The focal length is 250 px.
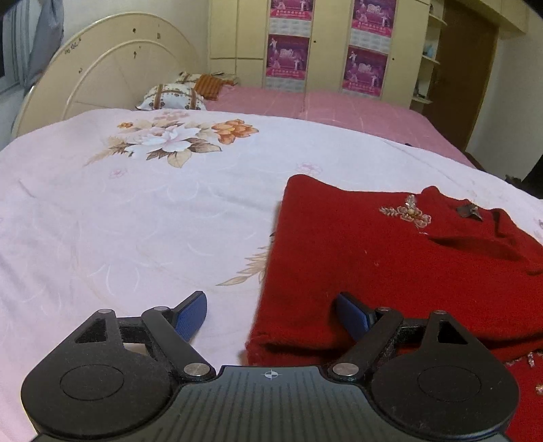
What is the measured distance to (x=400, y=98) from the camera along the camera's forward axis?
6.692 ft

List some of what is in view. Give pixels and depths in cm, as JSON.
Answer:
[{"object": "headboard", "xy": [102, 68], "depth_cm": 85.2}, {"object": "quilt", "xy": [136, 211], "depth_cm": 21.1}]

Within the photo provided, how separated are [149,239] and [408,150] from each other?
402mm

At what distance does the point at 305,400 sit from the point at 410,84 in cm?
275.9

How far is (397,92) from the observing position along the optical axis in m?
2.014

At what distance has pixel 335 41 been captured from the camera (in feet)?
5.878

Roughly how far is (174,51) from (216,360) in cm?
202.5

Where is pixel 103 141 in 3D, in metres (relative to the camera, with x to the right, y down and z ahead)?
(-0.269, -0.146, 0.318)

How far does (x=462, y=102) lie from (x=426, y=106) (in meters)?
0.563

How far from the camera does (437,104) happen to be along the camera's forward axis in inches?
89.84

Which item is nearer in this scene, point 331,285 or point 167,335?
point 167,335

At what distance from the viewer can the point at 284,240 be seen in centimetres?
17.6

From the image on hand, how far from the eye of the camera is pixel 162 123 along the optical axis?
14.47 inches

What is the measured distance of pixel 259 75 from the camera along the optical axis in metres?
2.141

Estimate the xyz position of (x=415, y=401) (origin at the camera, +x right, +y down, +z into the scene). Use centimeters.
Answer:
(3.4, 4.0, 4.3)

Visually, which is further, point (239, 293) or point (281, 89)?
point (281, 89)

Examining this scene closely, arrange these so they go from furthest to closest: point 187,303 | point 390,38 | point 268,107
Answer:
point 390,38
point 268,107
point 187,303

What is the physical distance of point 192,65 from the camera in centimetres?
174.7
